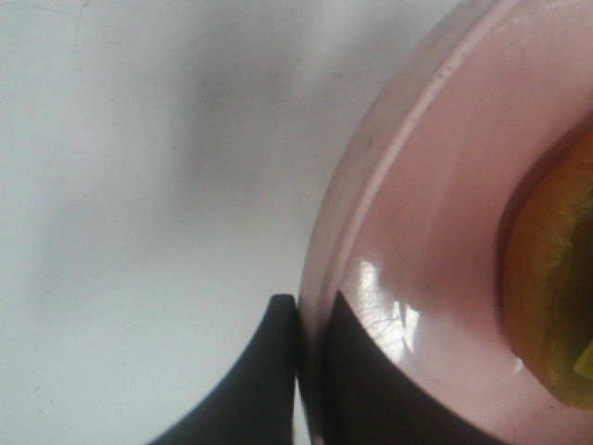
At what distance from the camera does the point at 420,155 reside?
0.116m

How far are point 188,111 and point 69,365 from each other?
0.352 ft

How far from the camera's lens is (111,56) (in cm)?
15.8

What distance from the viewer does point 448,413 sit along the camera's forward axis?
6.9cm

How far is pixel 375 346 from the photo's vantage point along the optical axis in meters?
0.090

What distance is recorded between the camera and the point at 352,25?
0.192 m

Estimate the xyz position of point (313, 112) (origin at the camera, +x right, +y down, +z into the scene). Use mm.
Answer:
(7, -39, 194)

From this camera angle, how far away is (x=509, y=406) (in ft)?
0.485

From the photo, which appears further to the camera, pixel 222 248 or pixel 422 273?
pixel 222 248

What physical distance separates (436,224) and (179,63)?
106 mm

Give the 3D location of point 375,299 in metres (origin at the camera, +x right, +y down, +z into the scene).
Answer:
(0.021, 0.025, 0.125)

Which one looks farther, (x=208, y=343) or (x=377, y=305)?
(x=208, y=343)

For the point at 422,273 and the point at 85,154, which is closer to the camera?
the point at 422,273

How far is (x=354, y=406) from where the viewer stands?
70 mm

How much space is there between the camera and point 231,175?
0.611ft

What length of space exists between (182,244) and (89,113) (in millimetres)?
59
